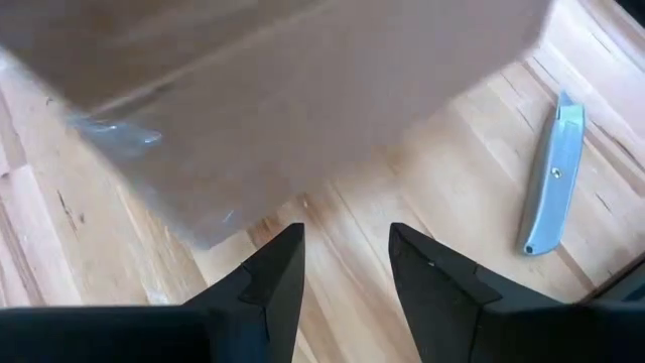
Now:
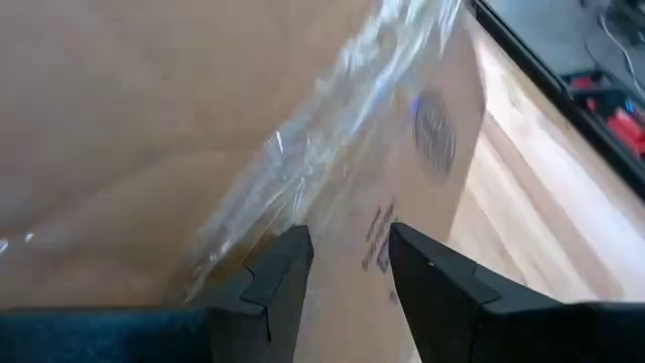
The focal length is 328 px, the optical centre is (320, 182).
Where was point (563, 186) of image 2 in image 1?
out of view
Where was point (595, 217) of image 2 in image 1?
out of view
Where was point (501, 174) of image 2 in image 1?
out of view
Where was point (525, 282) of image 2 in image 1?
[444, 40]
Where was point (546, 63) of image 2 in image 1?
out of view
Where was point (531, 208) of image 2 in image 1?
out of view
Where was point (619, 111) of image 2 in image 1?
out of view
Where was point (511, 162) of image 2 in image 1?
out of view
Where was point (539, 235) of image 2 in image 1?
out of view
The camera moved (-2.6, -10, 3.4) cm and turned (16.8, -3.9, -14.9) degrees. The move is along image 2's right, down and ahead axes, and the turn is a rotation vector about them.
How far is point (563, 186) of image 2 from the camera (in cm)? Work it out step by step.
Match in image 1: out of view, so can't triangulate
Depth by eye ~ 37.3 cm
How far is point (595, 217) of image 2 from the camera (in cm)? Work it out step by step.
Match in image 1: out of view, so can't triangulate
Depth by eye ~ 35.3 cm
